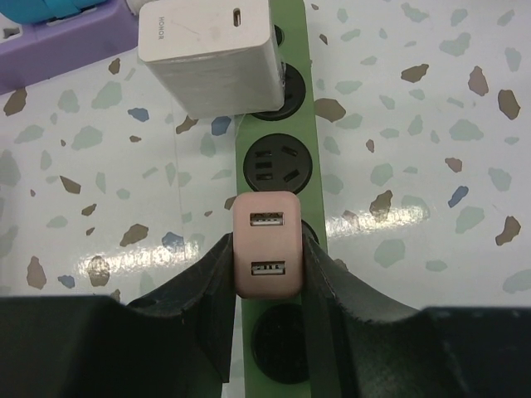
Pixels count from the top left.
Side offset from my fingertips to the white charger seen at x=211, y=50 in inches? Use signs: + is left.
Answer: +0.9
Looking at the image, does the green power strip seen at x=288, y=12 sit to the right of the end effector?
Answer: Yes.
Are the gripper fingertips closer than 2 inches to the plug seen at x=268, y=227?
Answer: Yes.
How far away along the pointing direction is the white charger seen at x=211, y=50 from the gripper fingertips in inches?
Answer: 1.8
